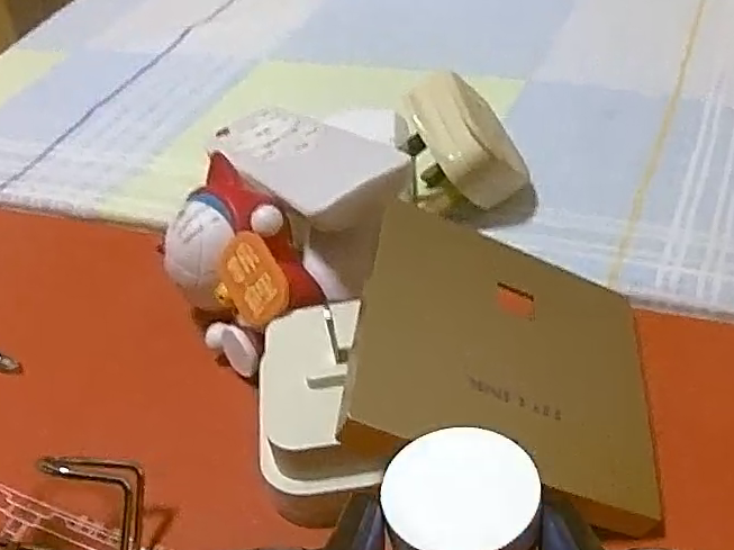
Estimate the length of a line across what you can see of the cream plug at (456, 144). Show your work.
Actual span ≈ 5.7 cm
Edge pixels: (418, 80), (495, 209)
Span in pixels = √((495 - 418)² + (209 - 80)²) = 150 px
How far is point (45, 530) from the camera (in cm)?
22.6
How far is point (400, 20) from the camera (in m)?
0.454
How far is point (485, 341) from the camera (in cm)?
22.7
